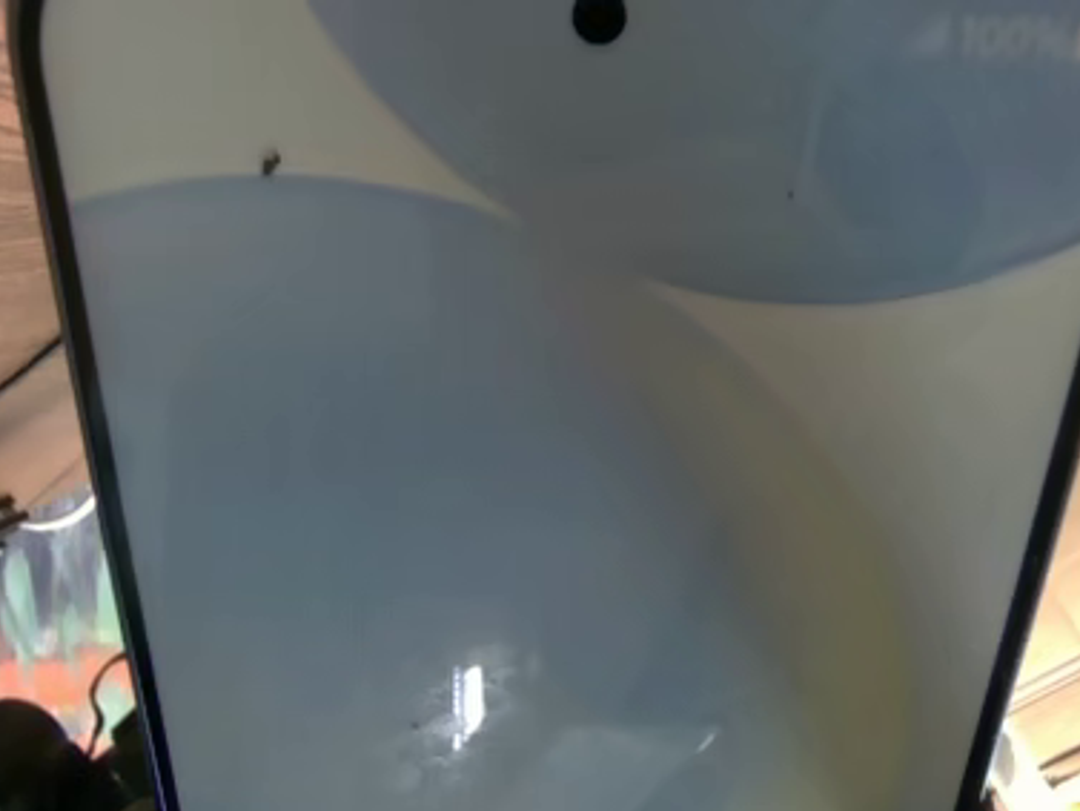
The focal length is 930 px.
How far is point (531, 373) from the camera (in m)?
0.07
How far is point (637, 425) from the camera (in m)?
0.07
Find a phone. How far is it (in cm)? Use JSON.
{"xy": [588, 296], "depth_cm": 6.6}
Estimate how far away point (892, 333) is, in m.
0.07
